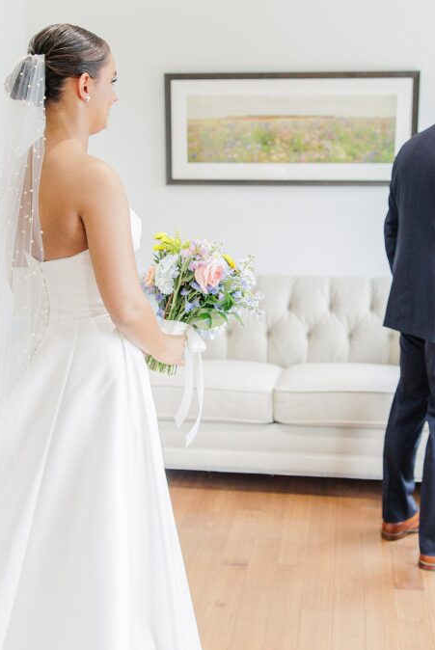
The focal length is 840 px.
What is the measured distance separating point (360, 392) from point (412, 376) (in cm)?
56

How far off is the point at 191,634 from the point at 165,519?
0.42 m

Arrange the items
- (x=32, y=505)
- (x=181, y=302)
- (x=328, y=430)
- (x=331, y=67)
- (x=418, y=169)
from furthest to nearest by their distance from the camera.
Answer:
(x=331, y=67), (x=328, y=430), (x=418, y=169), (x=181, y=302), (x=32, y=505)

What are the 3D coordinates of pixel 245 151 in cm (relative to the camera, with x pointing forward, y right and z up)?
(452, 15, 94)

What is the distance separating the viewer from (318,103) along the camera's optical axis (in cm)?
441

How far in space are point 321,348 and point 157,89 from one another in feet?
5.56

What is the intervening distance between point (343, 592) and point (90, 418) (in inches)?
54.6

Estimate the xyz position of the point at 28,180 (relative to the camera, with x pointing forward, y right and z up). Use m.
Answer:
(1.94, -0.44, 0.33)

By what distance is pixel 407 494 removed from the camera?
327 centimetres

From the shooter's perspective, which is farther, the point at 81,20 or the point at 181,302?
the point at 81,20

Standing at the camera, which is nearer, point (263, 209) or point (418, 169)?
point (418, 169)

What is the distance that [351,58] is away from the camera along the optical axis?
4.39 metres

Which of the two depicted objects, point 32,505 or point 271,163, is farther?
point 271,163

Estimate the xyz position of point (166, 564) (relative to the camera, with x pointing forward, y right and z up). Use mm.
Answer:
(1989, -121, -569)

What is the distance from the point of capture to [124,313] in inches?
75.5

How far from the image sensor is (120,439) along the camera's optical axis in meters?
1.91

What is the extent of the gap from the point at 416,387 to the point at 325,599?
846 mm

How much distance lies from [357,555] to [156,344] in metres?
1.55

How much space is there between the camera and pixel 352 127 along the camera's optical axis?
4.41m

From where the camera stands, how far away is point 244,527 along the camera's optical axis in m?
3.41

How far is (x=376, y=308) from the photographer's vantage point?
4192 mm

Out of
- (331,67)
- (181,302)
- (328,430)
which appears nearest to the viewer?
(181,302)

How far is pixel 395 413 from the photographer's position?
3.22 meters
